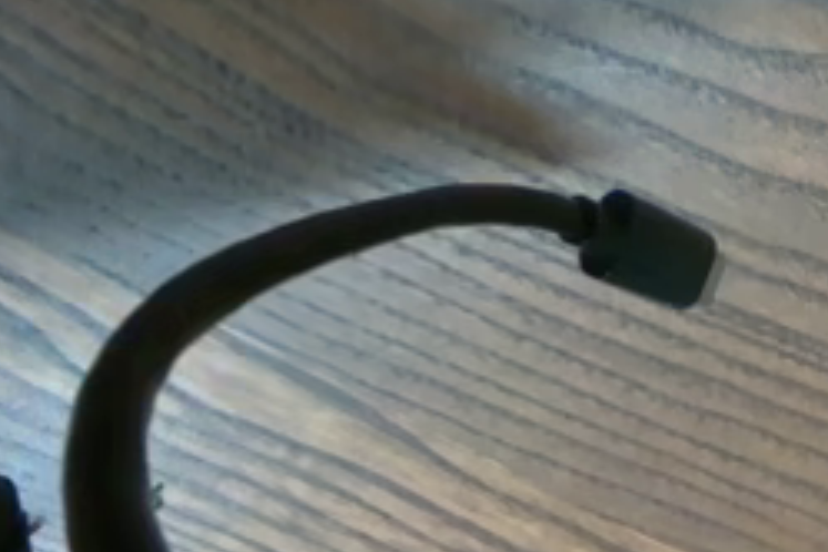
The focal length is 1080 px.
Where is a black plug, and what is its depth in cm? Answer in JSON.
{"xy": [650, 251], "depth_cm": 20.1}
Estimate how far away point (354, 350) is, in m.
0.192
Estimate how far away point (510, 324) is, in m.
0.200
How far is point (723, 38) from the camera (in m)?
0.190
